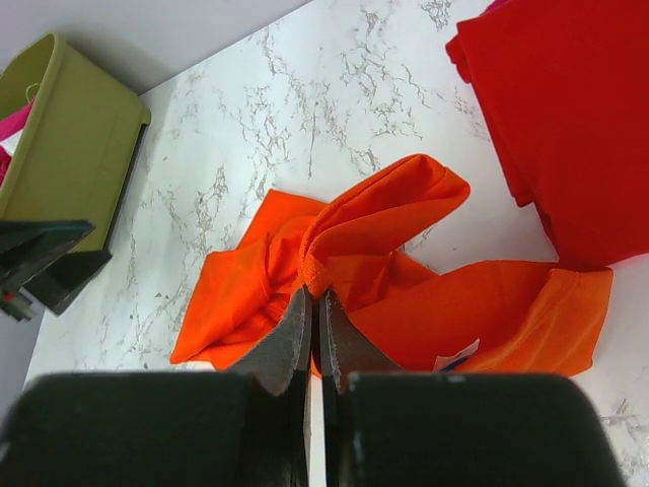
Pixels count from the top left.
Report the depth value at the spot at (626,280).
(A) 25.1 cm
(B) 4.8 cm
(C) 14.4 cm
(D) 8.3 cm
(A)
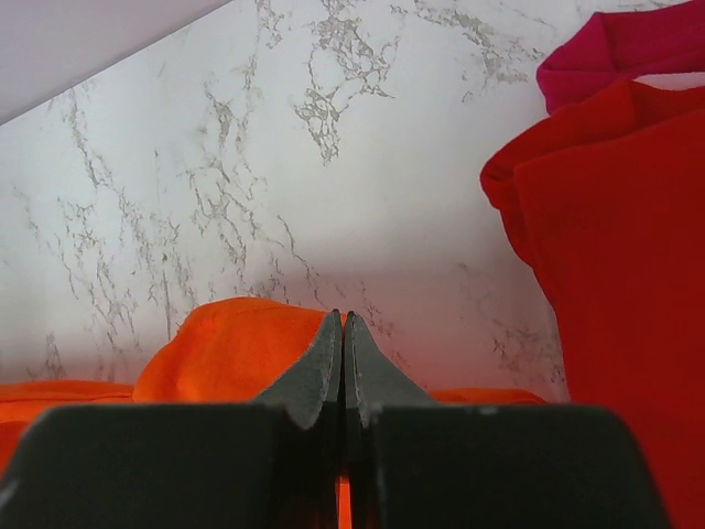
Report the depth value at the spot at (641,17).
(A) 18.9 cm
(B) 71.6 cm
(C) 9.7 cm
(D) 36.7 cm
(A)
